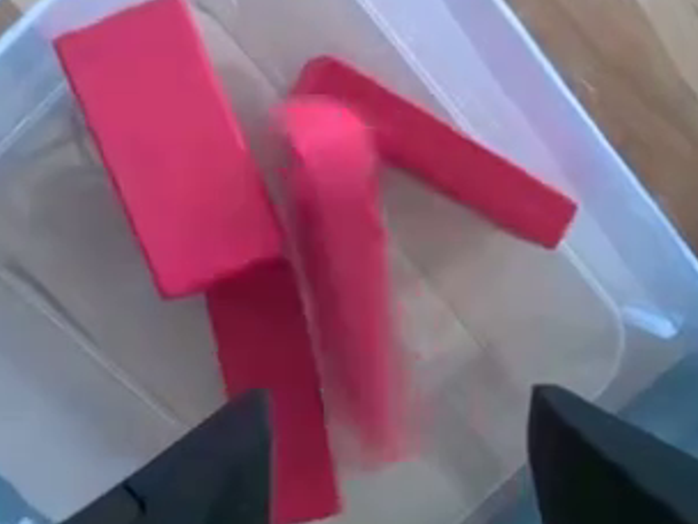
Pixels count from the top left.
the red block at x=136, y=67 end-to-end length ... 2.3 inches
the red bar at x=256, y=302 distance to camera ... 7.1 inches
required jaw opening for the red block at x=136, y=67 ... 1.1 inches
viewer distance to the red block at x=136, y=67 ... 6.1 inches
